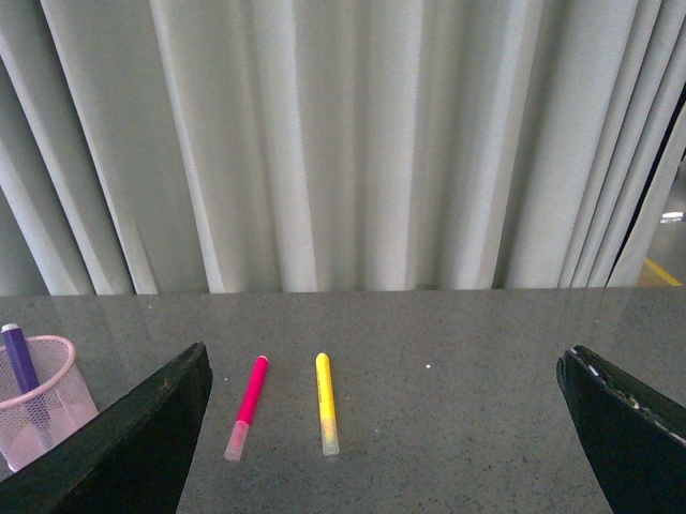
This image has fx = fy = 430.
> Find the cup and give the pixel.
(x=54, y=412)
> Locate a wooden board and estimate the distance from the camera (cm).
The camera can't see the wooden board from here.
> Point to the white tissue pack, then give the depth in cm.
I can't find the white tissue pack in this picture.
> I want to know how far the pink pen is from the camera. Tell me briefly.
The pink pen sits 44.9 cm from the camera.
